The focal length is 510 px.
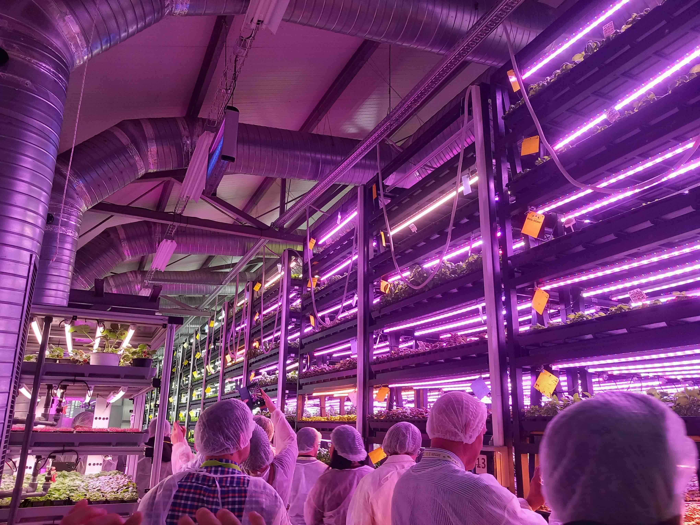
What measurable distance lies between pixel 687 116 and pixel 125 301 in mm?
4419

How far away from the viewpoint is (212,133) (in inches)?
261

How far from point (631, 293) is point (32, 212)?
15.1 ft

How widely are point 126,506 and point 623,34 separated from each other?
488 centimetres

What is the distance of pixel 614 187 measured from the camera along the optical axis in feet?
12.9

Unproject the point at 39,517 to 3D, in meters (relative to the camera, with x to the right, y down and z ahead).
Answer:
(-2.09, 1.72, 3.45)

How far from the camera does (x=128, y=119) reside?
289 inches

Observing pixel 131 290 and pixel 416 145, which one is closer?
pixel 416 145

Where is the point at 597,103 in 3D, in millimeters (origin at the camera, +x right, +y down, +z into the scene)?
(2026, -1297, 4195)

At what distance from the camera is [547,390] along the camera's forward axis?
3.93 metres

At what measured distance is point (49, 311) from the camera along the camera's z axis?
4121 mm

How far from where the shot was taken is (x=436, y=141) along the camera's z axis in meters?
6.87

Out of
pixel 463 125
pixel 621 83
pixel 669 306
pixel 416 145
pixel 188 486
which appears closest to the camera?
pixel 188 486

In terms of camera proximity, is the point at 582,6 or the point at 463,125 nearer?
the point at 582,6

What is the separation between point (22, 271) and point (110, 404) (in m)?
2.67

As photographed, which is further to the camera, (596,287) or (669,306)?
(596,287)

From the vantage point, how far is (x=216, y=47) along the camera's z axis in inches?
264

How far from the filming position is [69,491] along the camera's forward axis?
380 centimetres

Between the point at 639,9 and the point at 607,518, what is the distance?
4877mm

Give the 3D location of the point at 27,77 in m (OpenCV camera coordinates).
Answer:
(-2.69, -1.54, 4.27)

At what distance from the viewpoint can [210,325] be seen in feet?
59.3

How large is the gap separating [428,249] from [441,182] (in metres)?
0.73

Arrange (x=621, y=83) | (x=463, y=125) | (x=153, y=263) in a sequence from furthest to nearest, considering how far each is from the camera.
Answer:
(x=153, y=263) > (x=463, y=125) > (x=621, y=83)
